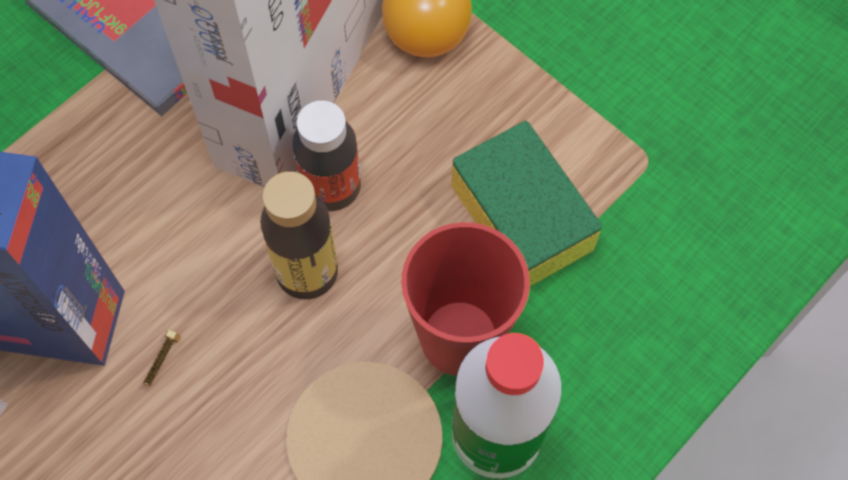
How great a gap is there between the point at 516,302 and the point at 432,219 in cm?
13.1

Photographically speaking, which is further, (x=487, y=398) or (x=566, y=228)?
(x=566, y=228)

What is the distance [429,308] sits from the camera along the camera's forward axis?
0.755 meters

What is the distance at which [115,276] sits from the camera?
75.3 centimetres

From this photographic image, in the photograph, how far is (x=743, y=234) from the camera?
79.7 centimetres

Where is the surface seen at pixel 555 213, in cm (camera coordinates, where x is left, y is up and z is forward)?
(-8.6, 1.7, 75.8)

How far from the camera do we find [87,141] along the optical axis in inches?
32.42

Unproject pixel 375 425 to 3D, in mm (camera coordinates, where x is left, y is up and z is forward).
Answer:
(31, -119, 738)

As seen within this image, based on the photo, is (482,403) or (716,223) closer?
(482,403)

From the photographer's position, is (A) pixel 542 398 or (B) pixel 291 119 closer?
(A) pixel 542 398

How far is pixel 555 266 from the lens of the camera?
77.2 cm

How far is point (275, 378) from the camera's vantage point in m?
0.755

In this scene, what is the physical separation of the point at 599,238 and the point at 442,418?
0.167 meters

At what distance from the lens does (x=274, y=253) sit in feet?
2.341

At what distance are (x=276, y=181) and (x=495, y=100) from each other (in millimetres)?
221

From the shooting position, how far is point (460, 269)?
2.398ft

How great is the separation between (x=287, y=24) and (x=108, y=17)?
0.747ft
